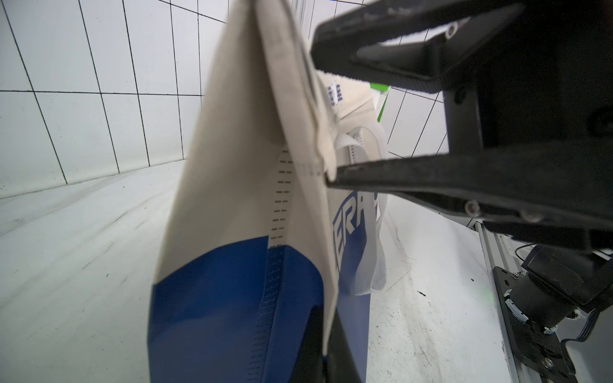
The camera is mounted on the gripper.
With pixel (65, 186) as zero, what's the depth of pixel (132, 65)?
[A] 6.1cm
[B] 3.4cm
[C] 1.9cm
[A] 6.1cm
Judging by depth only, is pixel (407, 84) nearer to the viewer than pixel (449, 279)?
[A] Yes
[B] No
[A] Yes
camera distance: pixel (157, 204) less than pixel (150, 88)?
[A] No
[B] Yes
[B] Yes
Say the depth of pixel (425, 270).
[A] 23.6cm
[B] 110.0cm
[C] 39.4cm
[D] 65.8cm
[C] 39.4cm
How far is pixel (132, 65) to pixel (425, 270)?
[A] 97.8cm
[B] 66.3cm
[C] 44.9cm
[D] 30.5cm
[B] 66.3cm
